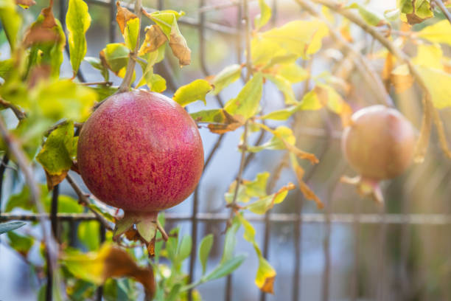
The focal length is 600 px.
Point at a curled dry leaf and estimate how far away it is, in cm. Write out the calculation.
Position in the image: (109, 267)
Opposite edges: (62, 257), (154, 278)
Span in the image = sqrt((154 - 62)**2 + (278 - 257)**2) = 94 px
Physical span ~ 4.6 cm
Depth = focal length * physical span / span in the image = 600 * 4.6 / 94 = 29.4 cm
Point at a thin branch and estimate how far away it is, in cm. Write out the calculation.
Position in the image: (240, 170)
Opposite edges: (231, 220), (247, 121)
Span in the image = sqrt((247 - 231)**2 + (220 - 121)**2) = 100 px
Physical span ~ 8.7 cm
Depth = focal length * physical span / span in the image = 600 * 8.7 / 100 = 52.2 cm
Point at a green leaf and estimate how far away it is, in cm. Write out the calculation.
Position in the image: (288, 41)
Opposite edges: (250, 52), (328, 29)
Span in the image = sqrt((328 - 250)**2 + (52 - 29)**2) = 81 px
Physical span ~ 6.9 cm
Depth = focal length * physical span / span in the image = 600 * 6.9 / 81 = 51.1 cm
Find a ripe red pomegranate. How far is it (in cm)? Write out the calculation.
Position in the image: (141, 153)
Opposite edges: (101, 106), (179, 202)
Span in the image = sqrt((179 - 101)**2 + (202 - 106)**2) = 124 px
Physical span ~ 7.8 cm
Depth = focal length * physical span / span in the image = 600 * 7.8 / 124 = 37.7 cm
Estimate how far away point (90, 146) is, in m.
0.383
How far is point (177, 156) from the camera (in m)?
0.385
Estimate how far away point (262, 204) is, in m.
0.488
